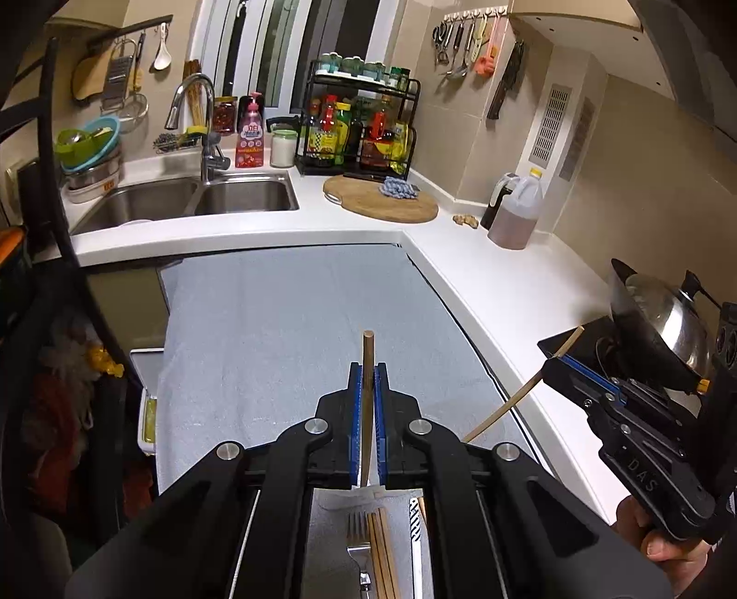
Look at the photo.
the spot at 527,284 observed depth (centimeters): 60.5
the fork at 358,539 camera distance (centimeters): 22.2
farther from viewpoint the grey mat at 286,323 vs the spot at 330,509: grey mat at 286,323
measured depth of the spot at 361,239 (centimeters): 65.0
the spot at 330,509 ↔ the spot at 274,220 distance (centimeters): 56.9
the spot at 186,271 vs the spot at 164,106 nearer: spot at 186,271
